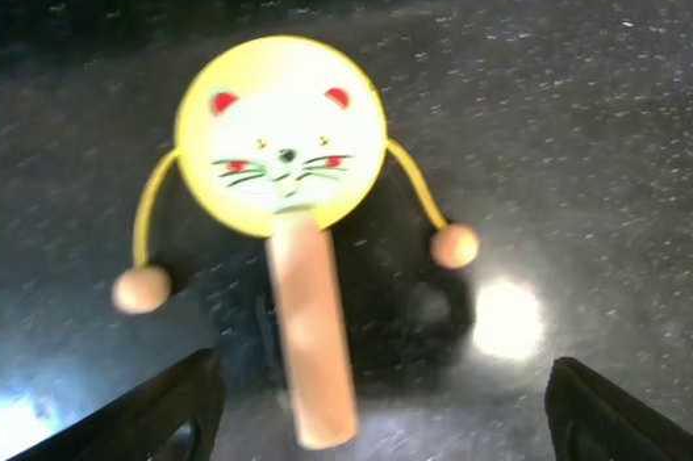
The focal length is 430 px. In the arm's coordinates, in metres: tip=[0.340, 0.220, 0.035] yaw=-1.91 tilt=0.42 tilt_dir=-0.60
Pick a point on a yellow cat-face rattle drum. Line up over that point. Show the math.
Yellow cat-face rattle drum: pixel (278, 153)
Where the gripper would land: (377, 327)
Offset right in the picture ≈ -0.025 m
Offset up in the picture ≈ 0.047 m
Picture right, in the arm's axes = (cos(yaw), sin(yaw)) = (cos(-1.91), sin(-1.91)) = (-0.333, -0.943)
Picture up, in the arm's axes = (-sin(yaw), cos(yaw)) = (0.943, -0.333)
Move = offset right * picture right + offset up * picture up = -0.025 * (-0.333, -0.943) + 0.047 * (0.943, -0.333) = (0.053, 0.008) m
Target = tip + move = (0.340, 0.220) + (0.053, 0.008) = (0.393, 0.228) m
Length of the move = sqrt(0.053^2 + 0.008^2) = 0.054 m
Lined up already (within 0.02 m)? 0.054 >= 0.02, so no
